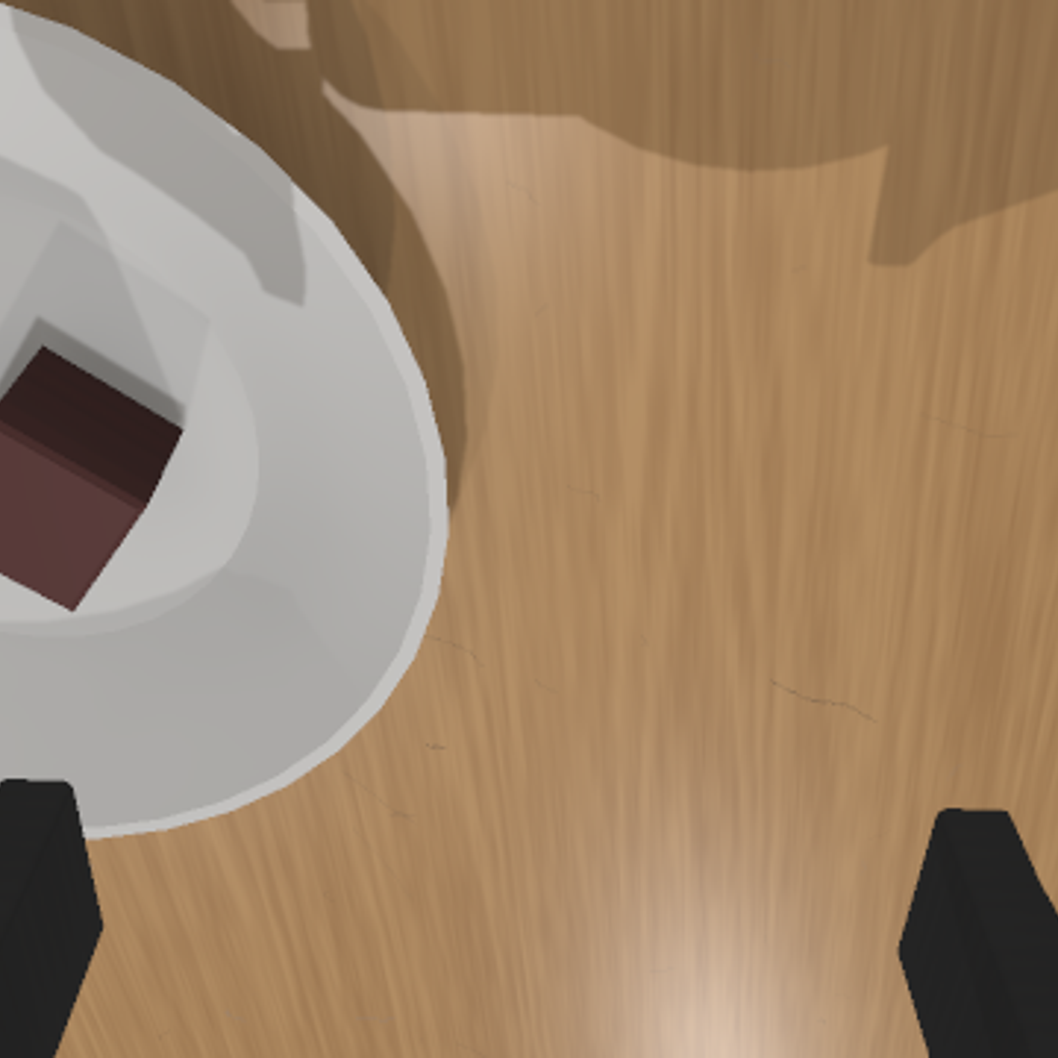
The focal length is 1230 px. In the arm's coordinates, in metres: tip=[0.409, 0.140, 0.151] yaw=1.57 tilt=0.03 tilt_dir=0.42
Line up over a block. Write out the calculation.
Block: at (54, 480)
Going straight down, the gripper lands at: (512, 333)
Offset right in the picture ≈ -0.071 m
Offset up in the picture ≈ -0.013 m
Picture right, in the arm's axes = (cos(yaw), sin(yaw)) = (cos(1.57), sin(1.57)) = (0.001, 1.000)
Picture up, in the arm's axes = (-sin(yaw), cos(yaw)) = (-1.000, 0.001)
Move = offset right × picture right + offset up × picture up = -0.071 × (0.001, 1.000) + (-0.013) × (-1.000, 0.001) = (0.013, -0.071) m
Target = tip + move = (0.409, 0.140) + (0.013, -0.071) = (0.422, 0.069) m
Length of the move = √(0.013² + (-0.071)²) = 0.072 m
Lined up before the move (within 0.02 m)? 0.072 ≥ 0.02, so no
